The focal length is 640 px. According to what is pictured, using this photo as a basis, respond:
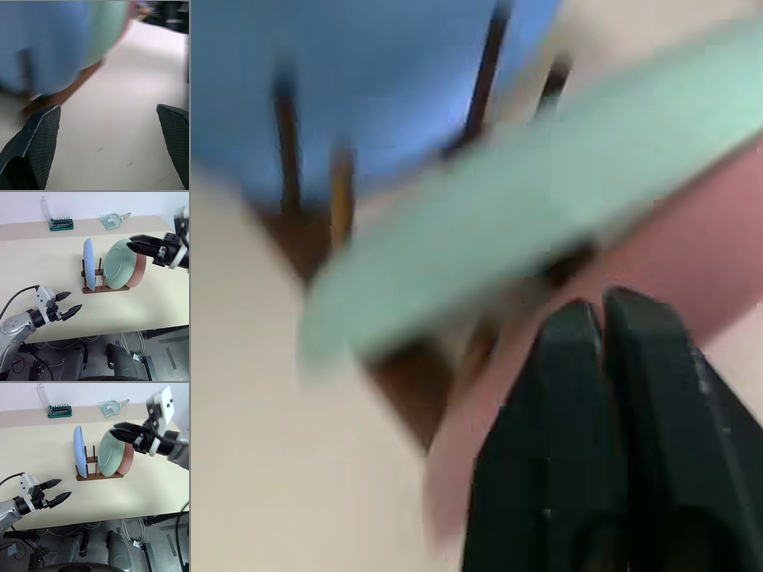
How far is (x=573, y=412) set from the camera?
0.214 feet

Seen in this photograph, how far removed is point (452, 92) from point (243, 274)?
0.13m

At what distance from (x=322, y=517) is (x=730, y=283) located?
0.20 meters

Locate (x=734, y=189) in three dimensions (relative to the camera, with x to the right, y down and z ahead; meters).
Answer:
(0.046, -0.017, 0.109)

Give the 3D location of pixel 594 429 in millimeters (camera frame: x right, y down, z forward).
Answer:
(12, 14, 63)

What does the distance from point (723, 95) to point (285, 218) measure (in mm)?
226

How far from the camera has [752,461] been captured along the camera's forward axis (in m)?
0.06

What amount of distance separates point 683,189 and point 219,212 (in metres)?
0.26

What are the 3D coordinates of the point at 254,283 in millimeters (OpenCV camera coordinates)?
(-100, -2, 300)

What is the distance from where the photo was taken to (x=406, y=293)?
15.1cm

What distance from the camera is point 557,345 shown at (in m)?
0.07

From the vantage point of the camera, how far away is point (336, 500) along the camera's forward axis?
257mm

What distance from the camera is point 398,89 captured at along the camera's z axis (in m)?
0.30

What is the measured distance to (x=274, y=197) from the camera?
278 millimetres

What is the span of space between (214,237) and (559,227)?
0.23 m

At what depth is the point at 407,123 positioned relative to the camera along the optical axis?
0.31 m

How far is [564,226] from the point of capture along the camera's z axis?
12.0cm
